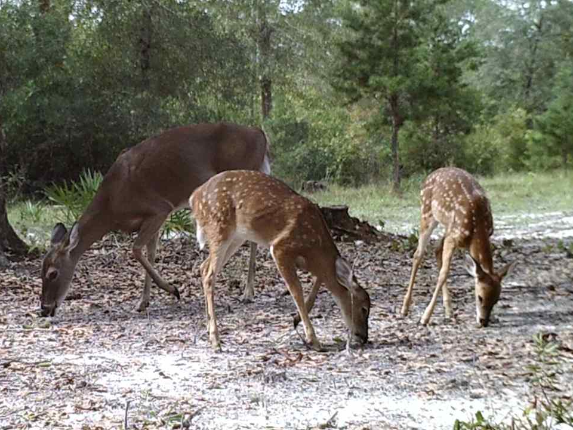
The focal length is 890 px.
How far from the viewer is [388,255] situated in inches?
381

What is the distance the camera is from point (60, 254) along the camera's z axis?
700 centimetres

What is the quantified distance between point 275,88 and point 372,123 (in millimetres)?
4700

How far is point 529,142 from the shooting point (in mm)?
27911

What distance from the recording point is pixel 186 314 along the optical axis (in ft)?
22.3

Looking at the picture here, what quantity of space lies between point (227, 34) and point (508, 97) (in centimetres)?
2250

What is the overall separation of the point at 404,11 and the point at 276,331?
51.4 ft

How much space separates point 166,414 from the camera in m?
4.14

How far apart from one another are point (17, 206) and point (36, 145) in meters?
2.69

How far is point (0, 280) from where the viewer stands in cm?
820

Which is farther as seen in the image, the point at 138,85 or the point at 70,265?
the point at 138,85

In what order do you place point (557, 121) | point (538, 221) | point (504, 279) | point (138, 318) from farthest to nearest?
point (557, 121), point (538, 221), point (504, 279), point (138, 318)

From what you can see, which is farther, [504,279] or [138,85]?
[138,85]

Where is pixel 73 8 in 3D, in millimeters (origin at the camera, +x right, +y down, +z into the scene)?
(-4487, -4348, 18832)

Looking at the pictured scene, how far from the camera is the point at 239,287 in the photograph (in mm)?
8022

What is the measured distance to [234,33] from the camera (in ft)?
70.4

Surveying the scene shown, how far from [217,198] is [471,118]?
19413mm

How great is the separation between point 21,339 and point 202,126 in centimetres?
266

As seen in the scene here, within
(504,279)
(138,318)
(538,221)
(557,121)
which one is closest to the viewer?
(138,318)

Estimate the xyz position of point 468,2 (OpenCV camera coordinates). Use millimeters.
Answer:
(9304, -10863, 45775)

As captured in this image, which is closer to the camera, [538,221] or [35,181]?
[538,221]

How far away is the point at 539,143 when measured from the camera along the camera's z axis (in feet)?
85.6

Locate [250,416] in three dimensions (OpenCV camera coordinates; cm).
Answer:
(-16, 93, 414)
